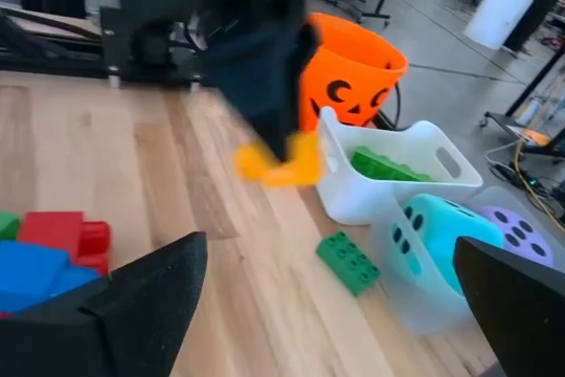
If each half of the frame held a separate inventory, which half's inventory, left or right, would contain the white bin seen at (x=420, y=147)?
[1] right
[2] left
[1]
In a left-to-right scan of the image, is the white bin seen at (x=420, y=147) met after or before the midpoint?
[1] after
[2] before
[1]
